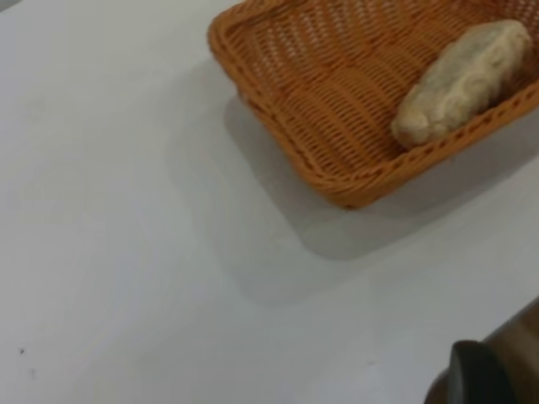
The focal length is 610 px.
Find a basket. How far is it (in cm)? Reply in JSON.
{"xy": [323, 70], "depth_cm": 54.2}
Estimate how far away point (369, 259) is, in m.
0.48
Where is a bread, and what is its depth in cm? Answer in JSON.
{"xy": [464, 80], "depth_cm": 46.1}
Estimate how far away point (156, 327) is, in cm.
46.5
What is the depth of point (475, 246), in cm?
47.4
